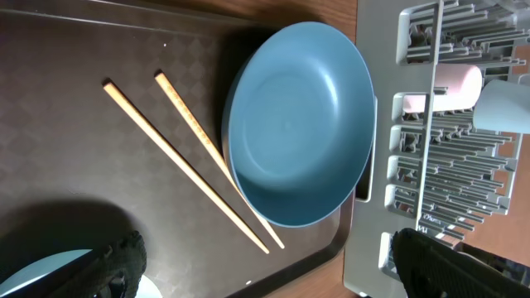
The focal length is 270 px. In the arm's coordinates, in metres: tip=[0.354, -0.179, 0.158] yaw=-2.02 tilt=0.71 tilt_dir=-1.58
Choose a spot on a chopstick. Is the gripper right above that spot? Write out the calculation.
Chopstick: pixel (118, 98)
Going straight down, the gripper lands at: (145, 161)
Error right in the picture ≈ -0.017 m
Error up in the picture ≈ 0.051 m
Picture right, in the arm's axes = (cos(yaw), sin(yaw)) = (cos(-2.02), sin(-2.02)) = (-0.434, -0.901)
Picture up, in the arm's axes = (-sin(yaw), cos(yaw)) = (0.901, -0.434)
Move = error right × picture right + error up × picture up = -0.017 × (-0.434, -0.901) + 0.051 × (0.901, -0.434) = (0.053, -0.007) m
Target = tip + move = (0.354, -0.179) + (0.053, -0.007) = (0.407, -0.186) m
Length of the move = √(0.053² + (-0.007)²) = 0.053 m
Lined up (within 0.02 m)? 0.053 ≥ 0.02, so no
